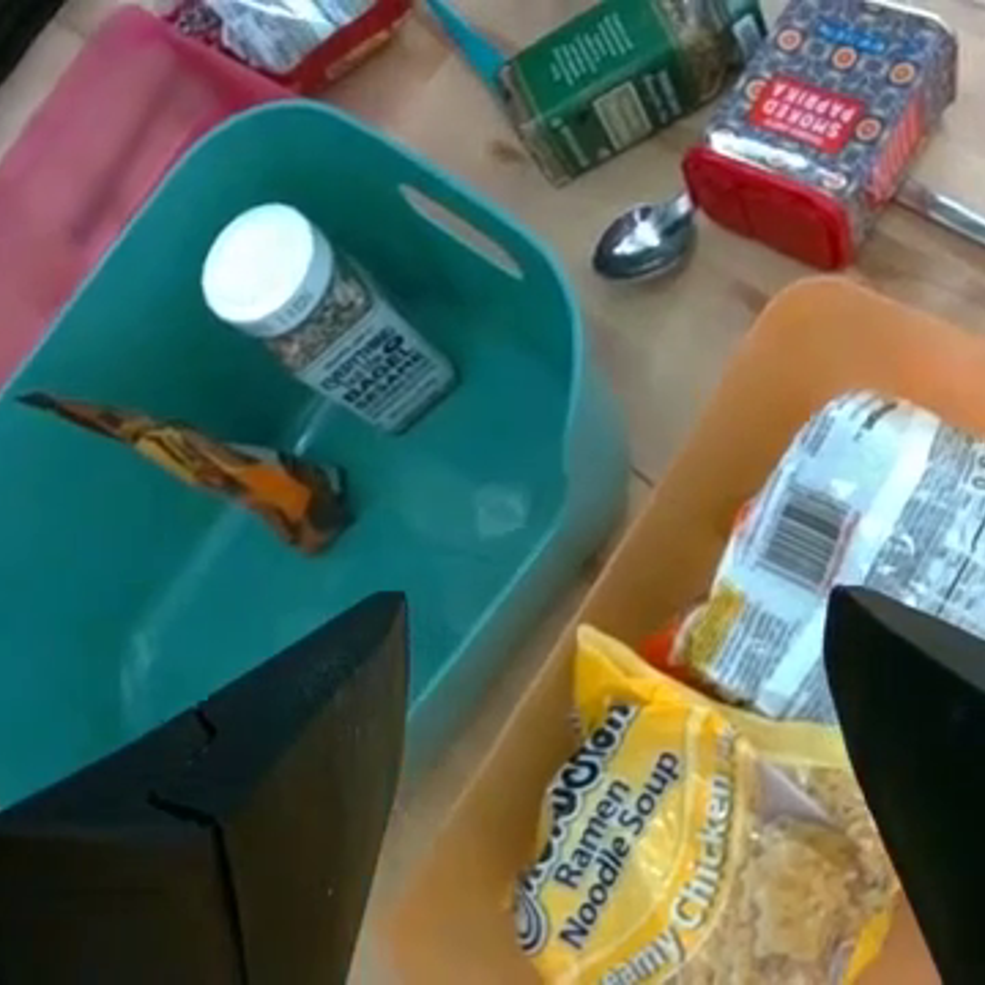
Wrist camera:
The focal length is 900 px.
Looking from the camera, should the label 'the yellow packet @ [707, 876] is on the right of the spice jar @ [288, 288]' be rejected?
no

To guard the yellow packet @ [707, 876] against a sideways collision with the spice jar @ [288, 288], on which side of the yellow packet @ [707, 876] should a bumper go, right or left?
left

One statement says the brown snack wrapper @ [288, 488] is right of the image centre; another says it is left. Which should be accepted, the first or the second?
the second

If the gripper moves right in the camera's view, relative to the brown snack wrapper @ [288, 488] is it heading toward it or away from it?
away from it

